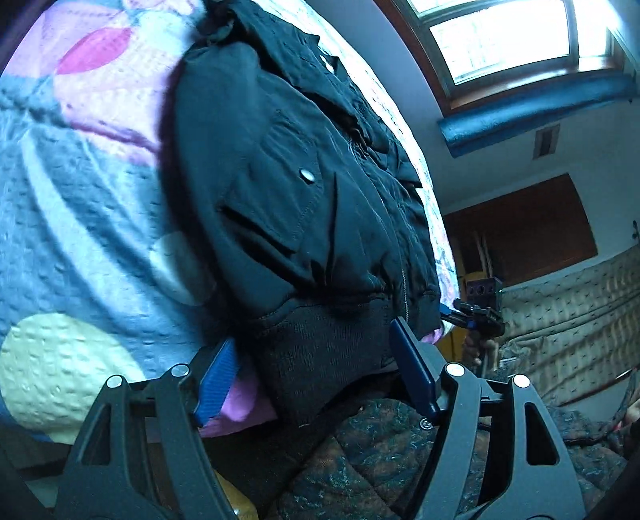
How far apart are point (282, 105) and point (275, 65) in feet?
0.214

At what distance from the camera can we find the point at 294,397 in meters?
0.110

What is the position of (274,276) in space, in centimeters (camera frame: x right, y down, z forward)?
(-2.1, 0.8, 11.4)

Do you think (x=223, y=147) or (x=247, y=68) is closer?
(x=223, y=147)

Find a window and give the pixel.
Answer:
[499, 36]

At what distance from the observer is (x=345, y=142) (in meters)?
0.258

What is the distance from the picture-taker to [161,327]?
84 mm

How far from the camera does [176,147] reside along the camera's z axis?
0.301 feet

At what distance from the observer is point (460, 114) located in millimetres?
1100

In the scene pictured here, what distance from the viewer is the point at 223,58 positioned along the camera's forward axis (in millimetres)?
125

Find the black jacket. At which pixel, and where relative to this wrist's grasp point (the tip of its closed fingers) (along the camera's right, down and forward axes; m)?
(279, 168), offset (-0.025, -0.092, 0.017)

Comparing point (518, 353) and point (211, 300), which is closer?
point (211, 300)

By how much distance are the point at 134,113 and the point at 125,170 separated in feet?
0.124

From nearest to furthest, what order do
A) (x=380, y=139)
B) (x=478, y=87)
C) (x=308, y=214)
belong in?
(x=308, y=214) < (x=380, y=139) < (x=478, y=87)

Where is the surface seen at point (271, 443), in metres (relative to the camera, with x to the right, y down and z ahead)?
(-0.042, 0.162, 0.170)

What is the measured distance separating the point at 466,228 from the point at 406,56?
1.996 metres

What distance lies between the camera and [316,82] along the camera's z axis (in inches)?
10.15

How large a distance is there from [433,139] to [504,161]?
91.1 cm

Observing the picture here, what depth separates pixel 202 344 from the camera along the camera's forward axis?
98 millimetres
